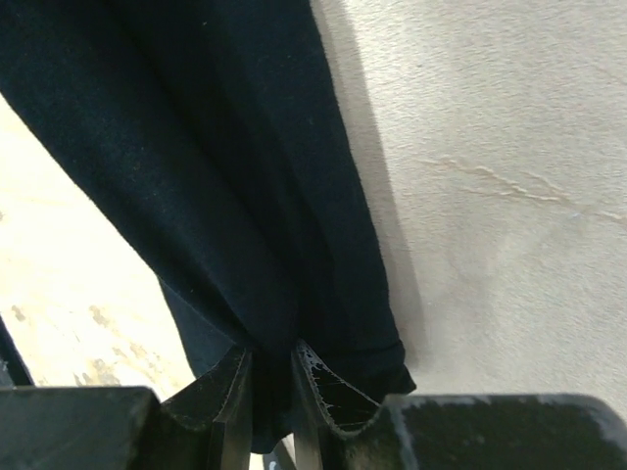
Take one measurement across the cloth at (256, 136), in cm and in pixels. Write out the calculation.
Physical span ≈ 7.9 cm
Edge pixels: (120, 233), (331, 84)
Span in pixels = √((331 - 120)² + (233 - 84)²) = 258 px
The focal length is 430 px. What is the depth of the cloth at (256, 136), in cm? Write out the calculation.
Depth = focal length × physical span / span in pixels = 430 × 7.9 / 258 = 13.2 cm
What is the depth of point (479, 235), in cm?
13.4
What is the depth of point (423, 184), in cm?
13.5
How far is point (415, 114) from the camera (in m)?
0.13
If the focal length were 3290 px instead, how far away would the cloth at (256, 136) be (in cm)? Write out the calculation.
Depth = focal length × physical span / span in pixels = 3290 × 7.9 / 258 = 100.7 cm
